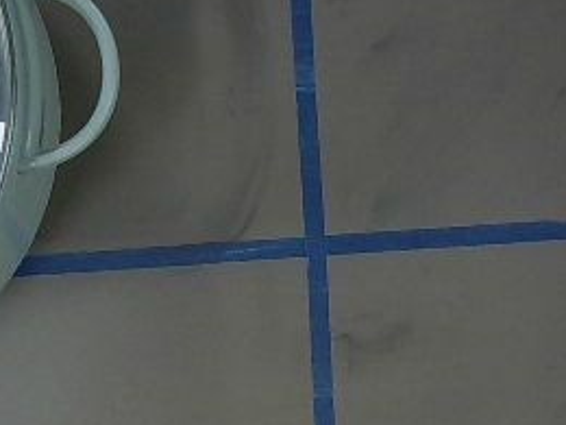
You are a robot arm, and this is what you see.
From the viewpoint of this photo, point (512,423) is 50.7 centimetres away.
The camera is separated from point (471,42) by 50.6 centimetres.
Measured in 3D, the distance from point (81,96) to point (534,144) is 22.1 centimetres.
Point (534,144) appears at a camera distance of 50.9 centimetres.
The Euclidean distance from point (512,423) to point (75,199) measures 24.3 centimetres.
The depth of point (81,96) is 48.7 centimetres.
From where the picture was taken, point (517,86) is about 50.8 centimetres away.
